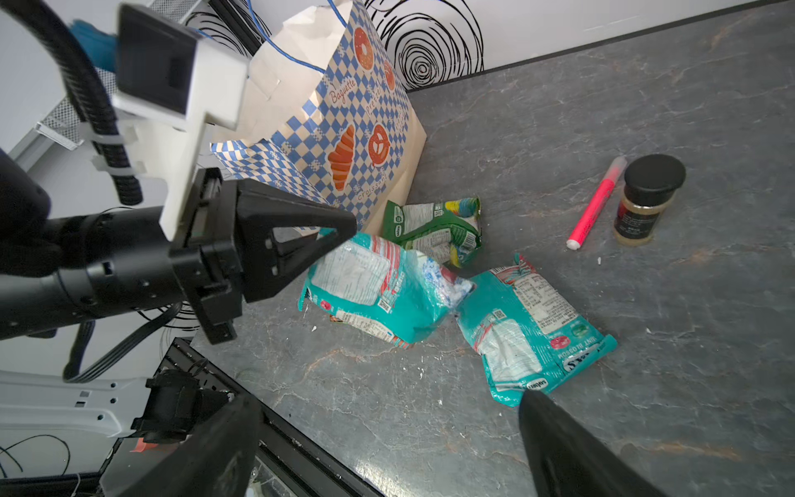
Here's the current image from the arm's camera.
Input: Does reaching the red marker pen mean moving the hand left or right? Tell me briefly.
Output: The red marker pen? right.
Input: Let me know the depth of the teal packet at 534,340. Tell me briefly.
Output: Maybe 29.9 centimeters.
Input: What advance is still needed to bring the fingertips level with the green packet at 437,228? Tell me briefly.
Output: I'd say 29.9 centimeters.
Input: Estimate how far from the lens the red marker pen is. Tell me briefly.
Output: The red marker pen sits about 34.8 centimeters away.
Input: which way to nudge the arm for the teal packet at 534,340, left or right
Tell me briefly.
Output: From what I can see, right.
Input: Must the jaws be moved left so they line up with the green packet at 437,228? Write 1 for yes and 0 for no.
Output: 0
